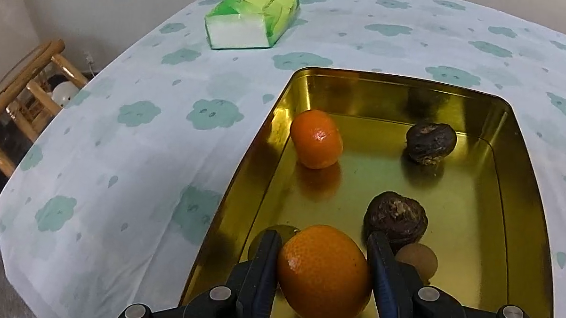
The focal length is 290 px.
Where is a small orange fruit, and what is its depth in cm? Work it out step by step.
Location: (315, 134)
Opposite edges: (306, 110), (326, 167)
Apparent size = sqrt((326 - 306)^2 + (167 - 110)^2) = 60 px
True size: about 4.1 cm
Distance = focal length * true size / apparent size = 290 * 4.1 / 60 = 19.8 cm
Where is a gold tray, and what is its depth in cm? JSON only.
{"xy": [482, 202], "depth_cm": 19.3}
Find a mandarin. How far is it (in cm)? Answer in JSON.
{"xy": [322, 270], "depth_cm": 9.5}
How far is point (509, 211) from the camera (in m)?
0.173
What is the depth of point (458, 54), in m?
0.336
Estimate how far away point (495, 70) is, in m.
0.314
